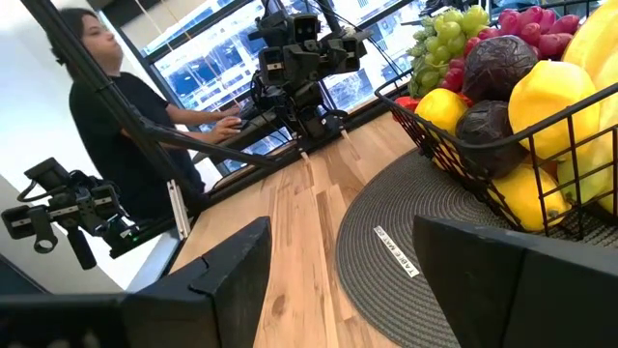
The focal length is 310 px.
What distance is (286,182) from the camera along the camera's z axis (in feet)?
2.242

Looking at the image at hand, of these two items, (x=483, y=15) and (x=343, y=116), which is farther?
(x=343, y=116)

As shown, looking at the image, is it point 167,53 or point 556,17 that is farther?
point 167,53

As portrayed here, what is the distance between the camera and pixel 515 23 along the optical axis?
30.8 cm

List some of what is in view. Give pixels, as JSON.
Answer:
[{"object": "person", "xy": [101, 145]}]

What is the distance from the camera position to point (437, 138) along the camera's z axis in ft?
0.936

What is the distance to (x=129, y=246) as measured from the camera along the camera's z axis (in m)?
0.824

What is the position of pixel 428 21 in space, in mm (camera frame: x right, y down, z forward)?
(141, -192, 392)

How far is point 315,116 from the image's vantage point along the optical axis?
2.421 feet

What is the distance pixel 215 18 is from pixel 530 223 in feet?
12.917

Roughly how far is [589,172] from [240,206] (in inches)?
23.77

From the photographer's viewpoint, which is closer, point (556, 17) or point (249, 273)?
point (249, 273)

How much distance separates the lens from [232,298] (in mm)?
66

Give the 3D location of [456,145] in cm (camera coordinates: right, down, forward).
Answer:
(10.4, -2.2, 23.1)

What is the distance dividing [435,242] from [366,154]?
514 millimetres

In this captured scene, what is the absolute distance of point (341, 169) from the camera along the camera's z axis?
595mm

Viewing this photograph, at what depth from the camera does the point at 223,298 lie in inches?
2.41

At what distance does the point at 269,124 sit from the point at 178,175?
1.435 feet
